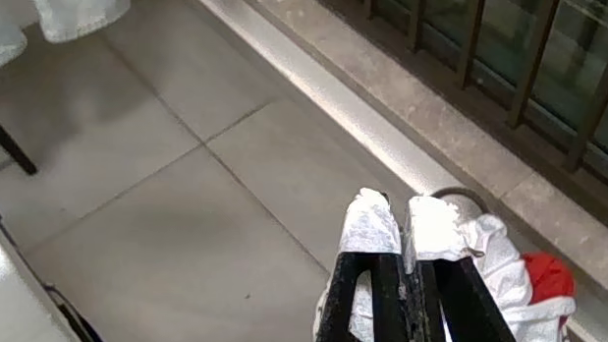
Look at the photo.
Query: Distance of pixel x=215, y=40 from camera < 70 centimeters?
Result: no
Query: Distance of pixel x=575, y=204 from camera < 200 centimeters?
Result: yes
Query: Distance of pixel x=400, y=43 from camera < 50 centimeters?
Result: no
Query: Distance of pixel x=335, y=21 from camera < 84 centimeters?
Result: no
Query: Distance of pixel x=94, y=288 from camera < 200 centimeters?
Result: yes
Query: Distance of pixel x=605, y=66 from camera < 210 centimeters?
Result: yes
